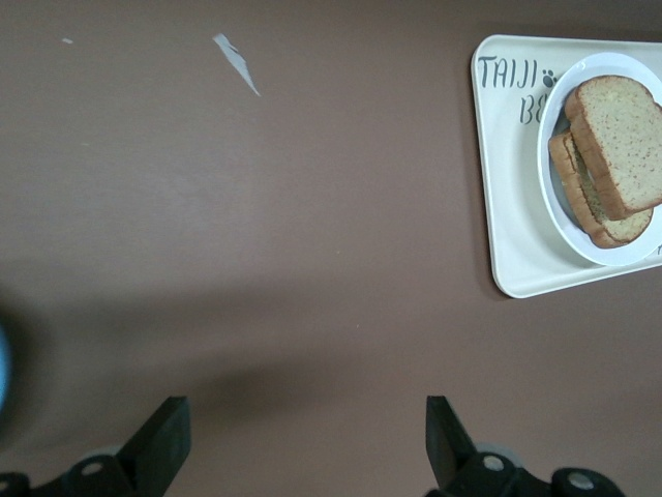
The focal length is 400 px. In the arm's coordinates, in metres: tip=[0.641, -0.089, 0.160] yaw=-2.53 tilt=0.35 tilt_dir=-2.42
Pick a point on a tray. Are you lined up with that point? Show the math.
Tray: at (515, 69)
Spot straight below the gripper: (249, 321)
Offset right in the image ≈ 0.281 m
Offset up in the image ≈ 0.237 m
Image right, in the arm's axes = (cos(yaw), sin(yaw)) = (cos(-2.53), sin(-2.53)) = (-0.819, -0.574)
Image up, in the arm's axes = (-sin(yaw), cos(yaw)) = (0.574, -0.819)
Move = offset right * image right + offset up * image up = 0.281 * (-0.819, -0.574) + 0.237 * (0.574, -0.819) = (-0.094, -0.355) m
New position = tip + move = (0.641, -0.089) + (-0.094, -0.355) = (0.547, -0.444) m
Distance to move = sqrt((-0.094)^2 + (-0.355)^2) = 0.367 m
Lined up (within 0.02 m)? 0.367 >= 0.02, so no
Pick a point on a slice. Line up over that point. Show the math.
Slice: at (607, 233)
Spot straight below the gripper: (249, 321)
Offset right in the image ≈ 0.359 m
Offset up in the image ≈ 0.064 m
Image right, in the arm's axes = (cos(yaw), sin(yaw)) = (cos(-2.53), sin(-2.53)) = (-0.819, -0.574)
Image up, in the arm's axes = (-sin(yaw), cos(yaw)) = (0.574, -0.819)
Move = offset right * image right + offset up * image up = 0.359 * (-0.819, -0.574) + 0.064 * (0.574, -0.819) = (-0.257, -0.258) m
New position = tip + move = (0.641, -0.089) + (-0.257, -0.258) = (0.384, -0.347) m
Distance to move = sqrt((-0.257)^2 + (-0.258)^2) = 0.364 m
Lined up to begin with (within 0.02 m)? 0.364 >= 0.02, so no
